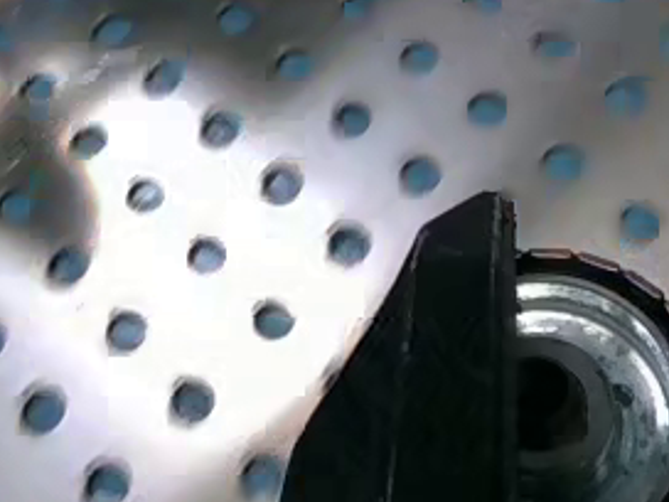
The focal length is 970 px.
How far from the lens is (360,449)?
0.07 metres

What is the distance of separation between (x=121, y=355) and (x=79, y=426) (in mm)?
11

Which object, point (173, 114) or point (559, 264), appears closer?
point (559, 264)

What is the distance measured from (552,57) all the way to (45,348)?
9.0 cm

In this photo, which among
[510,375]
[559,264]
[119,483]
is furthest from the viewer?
[119,483]

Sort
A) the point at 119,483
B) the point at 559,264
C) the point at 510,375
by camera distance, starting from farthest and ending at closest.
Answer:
the point at 119,483, the point at 559,264, the point at 510,375

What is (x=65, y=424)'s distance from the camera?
149mm

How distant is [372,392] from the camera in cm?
7.3

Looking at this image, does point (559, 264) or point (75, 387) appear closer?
point (559, 264)

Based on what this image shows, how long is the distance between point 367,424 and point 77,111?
114 mm

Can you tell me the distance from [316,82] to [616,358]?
8.1cm

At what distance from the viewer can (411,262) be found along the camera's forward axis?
0.279ft

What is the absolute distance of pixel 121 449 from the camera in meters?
0.14

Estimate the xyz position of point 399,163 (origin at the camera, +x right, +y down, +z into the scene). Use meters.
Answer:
(0.010, -0.014, 0.154)

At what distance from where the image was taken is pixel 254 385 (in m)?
0.15

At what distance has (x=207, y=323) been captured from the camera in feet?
0.49

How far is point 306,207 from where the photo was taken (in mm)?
155

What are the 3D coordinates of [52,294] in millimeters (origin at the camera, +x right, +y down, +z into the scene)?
(-42, 6, 157)

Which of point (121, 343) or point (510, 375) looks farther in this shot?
point (121, 343)

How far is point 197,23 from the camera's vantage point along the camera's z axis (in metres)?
0.17

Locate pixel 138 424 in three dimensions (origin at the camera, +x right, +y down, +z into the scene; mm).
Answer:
(-27, 24, 146)

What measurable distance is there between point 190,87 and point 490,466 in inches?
4.55
